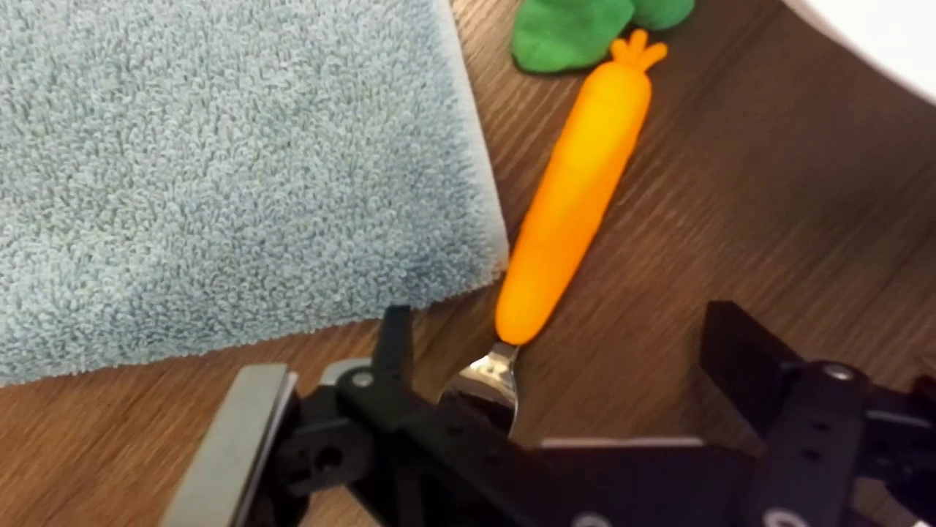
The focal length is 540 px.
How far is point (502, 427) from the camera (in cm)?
17.5
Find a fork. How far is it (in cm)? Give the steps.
Position in the image: (573, 197)
Edge pixels: (528, 211), (591, 240)
Apparent size = sqrt((591 - 528)**2 + (240 - 211)**2) = 69 px
True size ~ 2.1 cm
Depth = focal length * true size / apparent size = 540 * 2.1 / 69 = 16.4 cm
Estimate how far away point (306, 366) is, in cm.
18.3
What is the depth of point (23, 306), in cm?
15.9
